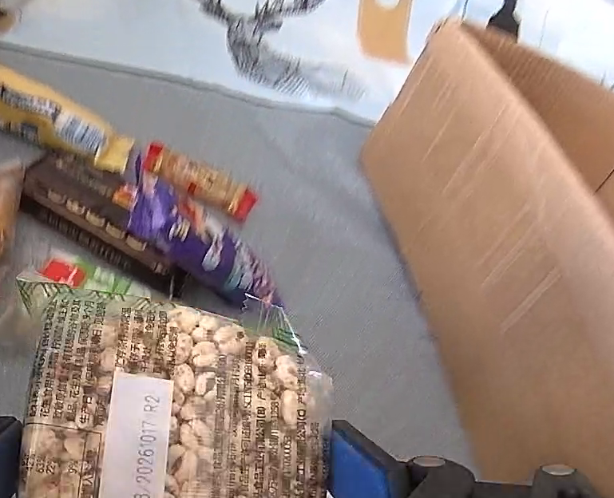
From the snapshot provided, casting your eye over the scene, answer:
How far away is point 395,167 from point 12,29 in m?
0.290

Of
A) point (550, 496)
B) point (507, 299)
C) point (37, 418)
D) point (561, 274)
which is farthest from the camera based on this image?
point (507, 299)

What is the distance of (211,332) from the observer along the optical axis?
129 millimetres

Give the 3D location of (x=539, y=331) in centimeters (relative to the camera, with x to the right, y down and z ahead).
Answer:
(11.5, 3.8, 27.2)

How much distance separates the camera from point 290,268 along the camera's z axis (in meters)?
0.332

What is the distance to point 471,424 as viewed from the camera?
12.00 inches

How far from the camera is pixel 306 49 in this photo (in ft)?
1.759

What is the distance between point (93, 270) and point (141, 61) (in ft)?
0.748

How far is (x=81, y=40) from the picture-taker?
0.396m

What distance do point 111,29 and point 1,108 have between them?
161 millimetres

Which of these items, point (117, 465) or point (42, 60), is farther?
point (42, 60)

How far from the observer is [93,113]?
1.146 ft

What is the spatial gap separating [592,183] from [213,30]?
38.5cm

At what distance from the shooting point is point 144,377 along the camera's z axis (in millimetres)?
119

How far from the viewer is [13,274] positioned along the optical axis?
0.251 metres

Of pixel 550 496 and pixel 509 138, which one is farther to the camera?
pixel 509 138

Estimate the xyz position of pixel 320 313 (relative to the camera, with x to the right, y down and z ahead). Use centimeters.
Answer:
(0.8, 3.4, 31.9)

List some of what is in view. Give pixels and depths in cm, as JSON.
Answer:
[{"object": "grey sofa seat", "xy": [323, 272], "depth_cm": 34.2}, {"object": "deer", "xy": [259, 17], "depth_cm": 54.1}, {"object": "purple pack", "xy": [204, 240], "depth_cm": 24.6}, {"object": "yellow pack", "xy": [36, 112], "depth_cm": 29.7}]
